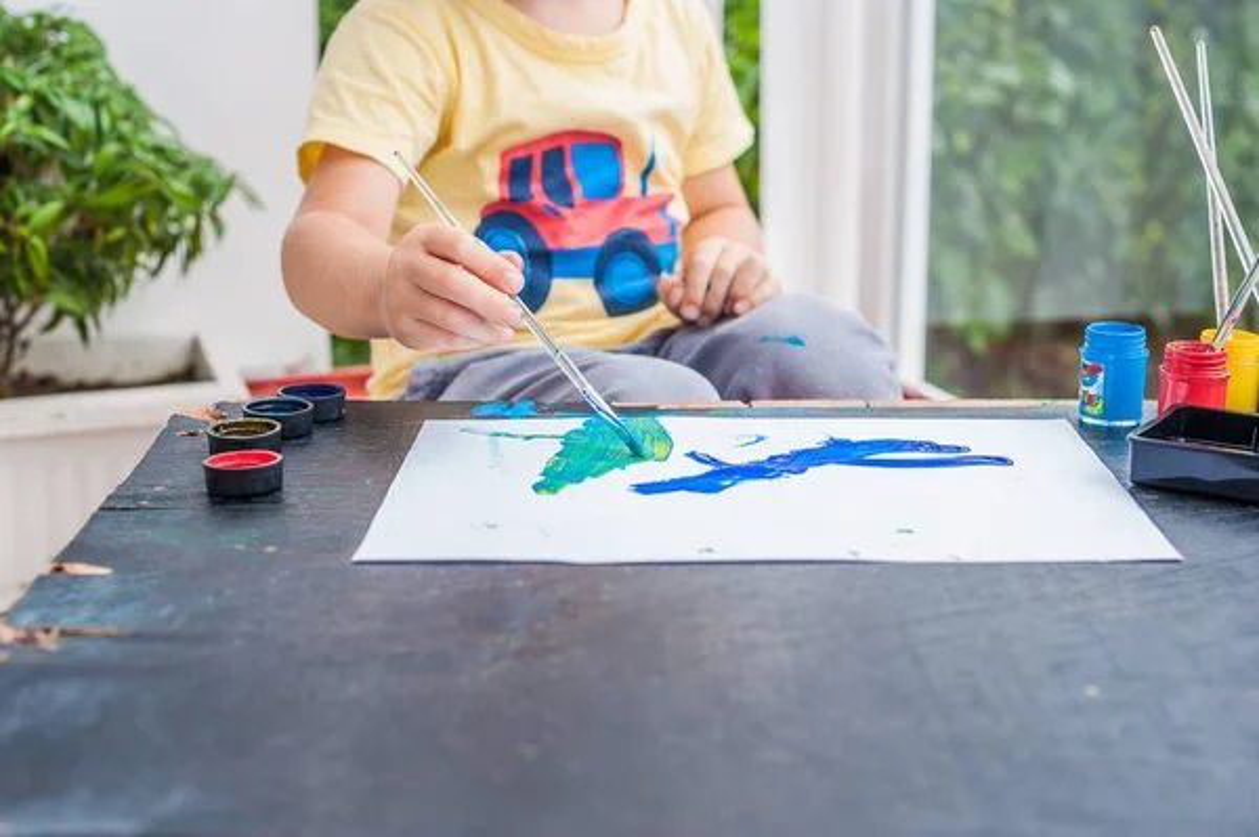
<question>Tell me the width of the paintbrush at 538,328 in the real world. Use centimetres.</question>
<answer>0.5 centimetres.</answer>
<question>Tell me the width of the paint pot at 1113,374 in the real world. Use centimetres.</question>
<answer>2.7 centimetres.</answer>
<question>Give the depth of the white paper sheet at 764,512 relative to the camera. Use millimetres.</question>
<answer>836 millimetres.</answer>
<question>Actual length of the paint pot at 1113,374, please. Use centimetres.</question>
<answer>4.4 centimetres.</answer>
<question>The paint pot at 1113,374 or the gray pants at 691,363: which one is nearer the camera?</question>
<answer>The paint pot.</answer>
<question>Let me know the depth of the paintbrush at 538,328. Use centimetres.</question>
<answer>91.1 centimetres.</answer>
